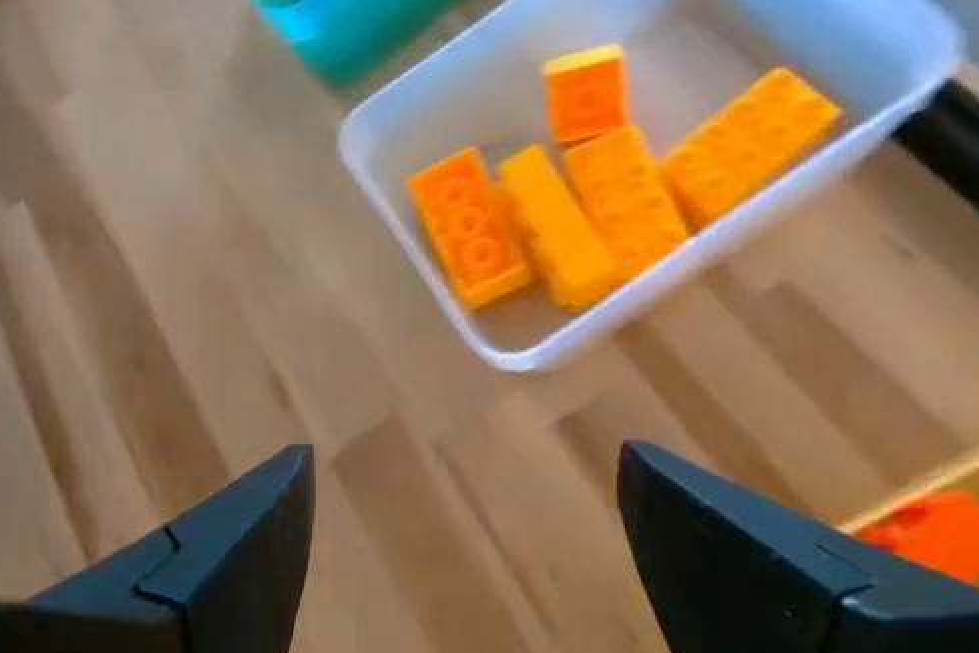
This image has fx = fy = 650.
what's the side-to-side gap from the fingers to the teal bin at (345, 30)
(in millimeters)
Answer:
44 left
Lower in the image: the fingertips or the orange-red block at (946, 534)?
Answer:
the orange-red block at (946, 534)
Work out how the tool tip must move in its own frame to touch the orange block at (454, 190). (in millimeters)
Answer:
8 right, 25 up, 202 forward
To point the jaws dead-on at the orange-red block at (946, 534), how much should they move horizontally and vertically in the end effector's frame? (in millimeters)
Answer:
155 right, 65 down
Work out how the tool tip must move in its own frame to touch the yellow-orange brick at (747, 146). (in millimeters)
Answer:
124 right, 45 up, 177 forward
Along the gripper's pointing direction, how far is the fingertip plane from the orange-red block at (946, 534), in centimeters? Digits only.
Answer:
7.1
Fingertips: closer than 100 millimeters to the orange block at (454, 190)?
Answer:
no
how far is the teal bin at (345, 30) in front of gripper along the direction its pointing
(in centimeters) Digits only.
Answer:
25.0
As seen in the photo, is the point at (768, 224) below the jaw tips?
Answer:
no
